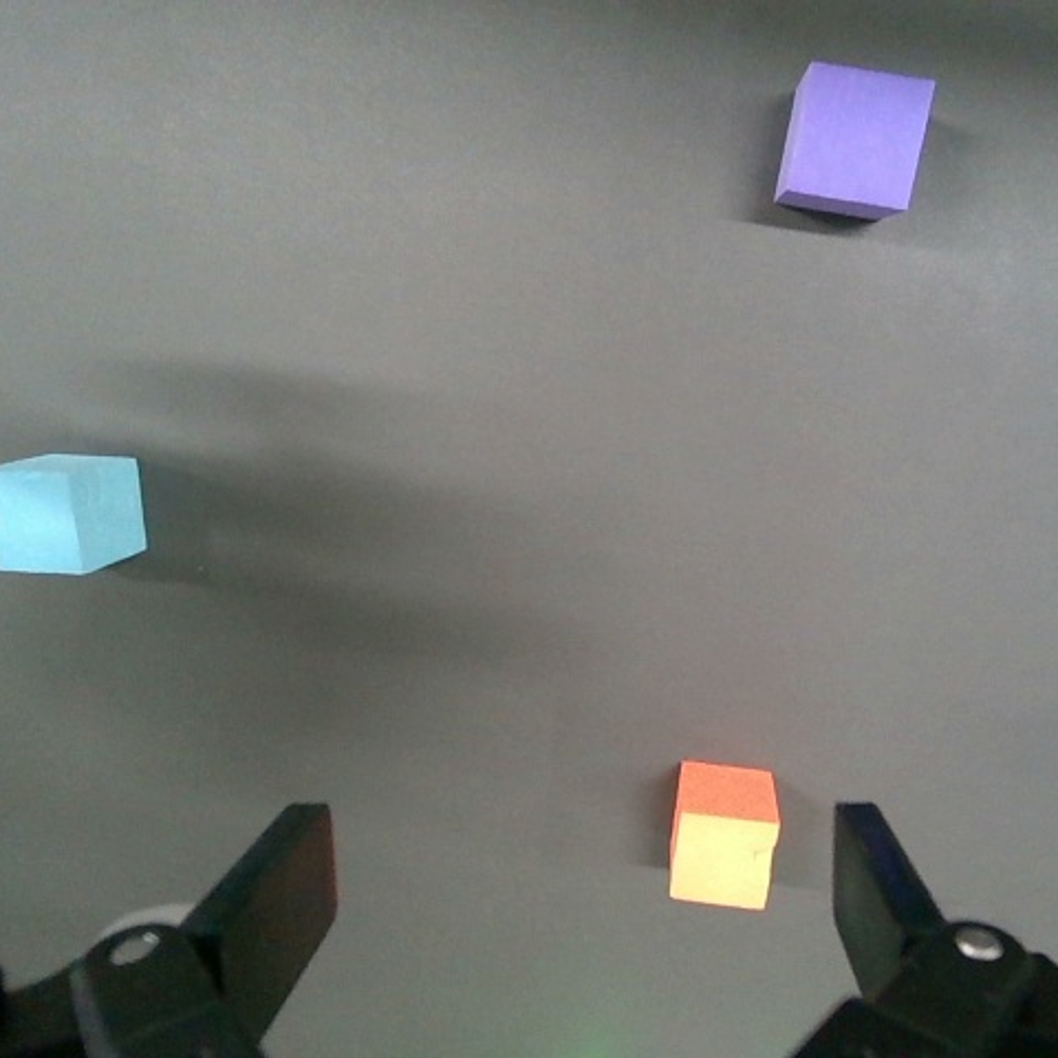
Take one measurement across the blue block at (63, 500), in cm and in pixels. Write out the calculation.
Physical size ≈ 7.4 cm
Endpoints: (63, 455), (63, 574)
Size in pixels = 574 − 455 = 119 px
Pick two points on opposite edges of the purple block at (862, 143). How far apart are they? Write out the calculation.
Physical size ≈ 6.6 cm
Endpoints: (788, 129), (920, 155)
Size in pixels = √((920 − 788)² + (155 − 129)²) = 135 px
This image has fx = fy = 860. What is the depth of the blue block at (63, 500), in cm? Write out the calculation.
Distance = focal length × physical size / size in pixels = 860 × 7.4 / 119 = 53.5 cm
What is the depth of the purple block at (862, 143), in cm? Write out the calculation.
Distance = focal length × physical size / size in pixels = 860 × 6.6 / 135 = 42.0 cm
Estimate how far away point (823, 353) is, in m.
0.500
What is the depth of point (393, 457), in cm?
53.3
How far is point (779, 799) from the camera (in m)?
0.575
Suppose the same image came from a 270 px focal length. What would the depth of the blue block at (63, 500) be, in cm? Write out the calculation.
Distance = focal length × physical size / size in pixels = 270 × 7.4 / 119 = 16.8 cm
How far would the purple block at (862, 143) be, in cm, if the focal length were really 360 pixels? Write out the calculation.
Distance = focal length × physical size / size in pixels = 360 × 6.6 / 135 = 17.6 cm
